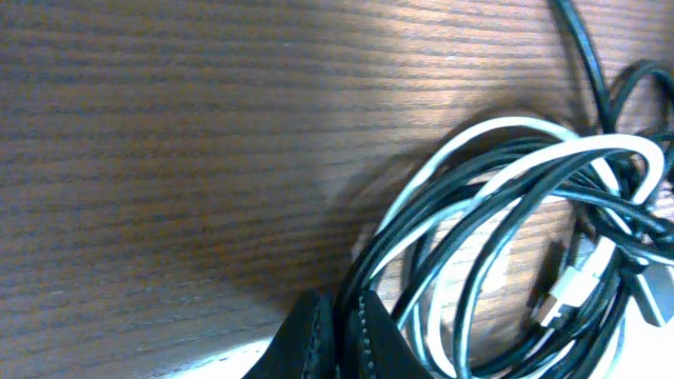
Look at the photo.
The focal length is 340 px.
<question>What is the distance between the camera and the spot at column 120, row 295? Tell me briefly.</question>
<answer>Depth: 7.8 centimetres.</answer>
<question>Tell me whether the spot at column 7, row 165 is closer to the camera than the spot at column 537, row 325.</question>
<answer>yes</answer>
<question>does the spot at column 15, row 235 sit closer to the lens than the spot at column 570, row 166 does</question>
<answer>yes</answer>
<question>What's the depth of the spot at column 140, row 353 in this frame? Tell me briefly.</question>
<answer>8.2 centimetres, roughly.</answer>
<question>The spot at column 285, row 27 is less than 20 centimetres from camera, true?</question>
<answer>yes</answer>
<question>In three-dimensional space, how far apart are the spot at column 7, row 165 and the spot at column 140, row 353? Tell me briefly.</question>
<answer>They're about 5.0 centimetres apart.</answer>
